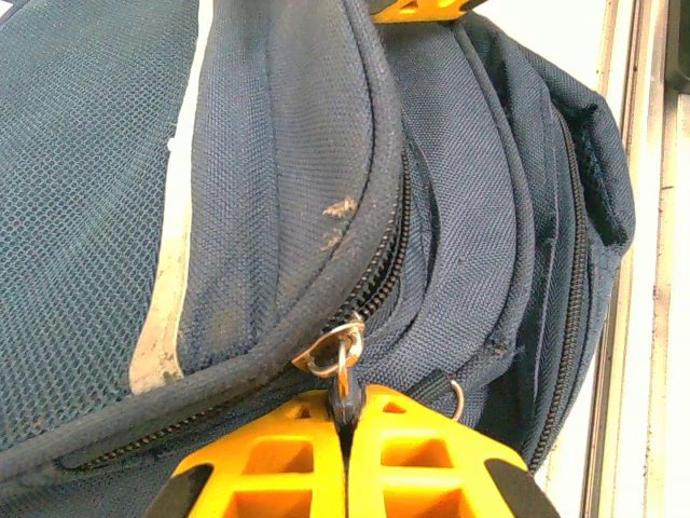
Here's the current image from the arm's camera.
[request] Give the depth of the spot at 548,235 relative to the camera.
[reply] 12.4 cm, roughly.
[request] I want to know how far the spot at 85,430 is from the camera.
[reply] The camera is 7.0 cm from the spot at 85,430.
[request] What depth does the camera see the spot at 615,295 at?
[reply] The depth is 19.7 cm.
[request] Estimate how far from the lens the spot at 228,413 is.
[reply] Around 8.3 cm.
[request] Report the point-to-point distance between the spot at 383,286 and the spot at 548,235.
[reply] Just about 6.7 cm.
